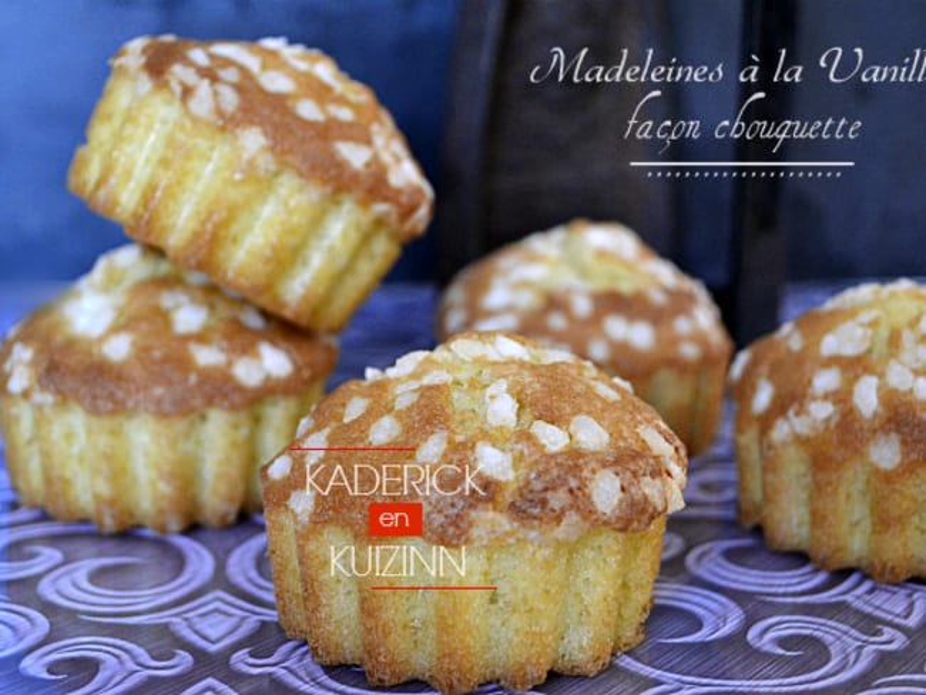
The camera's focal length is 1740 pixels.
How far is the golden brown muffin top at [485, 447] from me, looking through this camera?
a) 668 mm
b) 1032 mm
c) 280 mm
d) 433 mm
c
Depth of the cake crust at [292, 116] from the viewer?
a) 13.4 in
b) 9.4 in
a
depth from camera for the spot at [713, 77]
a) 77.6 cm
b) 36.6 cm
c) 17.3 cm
b
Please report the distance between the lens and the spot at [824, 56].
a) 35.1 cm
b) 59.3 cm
a
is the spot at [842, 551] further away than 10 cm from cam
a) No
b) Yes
b
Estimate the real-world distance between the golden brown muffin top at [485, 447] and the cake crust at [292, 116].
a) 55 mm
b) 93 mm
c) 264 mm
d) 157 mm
b
